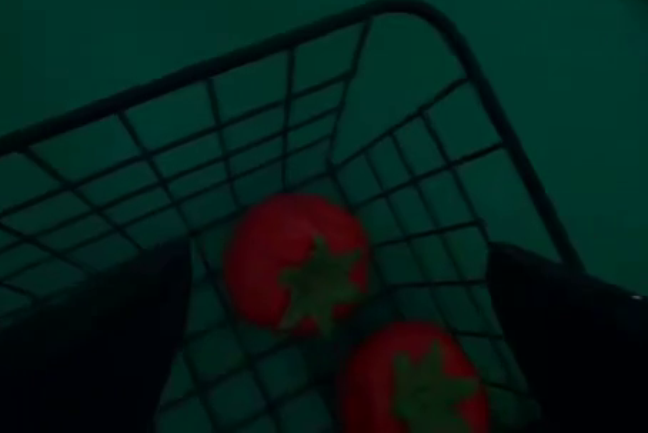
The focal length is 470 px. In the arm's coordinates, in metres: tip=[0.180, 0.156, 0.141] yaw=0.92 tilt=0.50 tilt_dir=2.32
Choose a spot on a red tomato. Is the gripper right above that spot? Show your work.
Red tomato: pixel (299, 247)
Going straight down, the gripper lands at: (305, 249)
Offset right in the picture ≈ -0.003 m
Offset up in the picture ≈ 0.000 m
Picture right, in the arm's axes = (cos(yaw), sin(yaw)) = (cos(0.92), sin(0.92)) = (0.606, 0.796)
Picture up, in the arm's axes = (-sin(yaw), cos(yaw)) = (-0.796, 0.606)
Move = offset right × picture right + offset up × picture up = -0.003 × (0.606, 0.796) + 0.000 × (-0.796, 0.606) = (-0.002, -0.002) m
Target = tip + move = (0.180, 0.156) + (-0.002, -0.002) = (0.178, 0.154) m
Distance to move = √((-0.002)² + (-0.002)²) = 0.003 m
Lined up (within 0.02 m)? 0.003 < 0.02, so yes
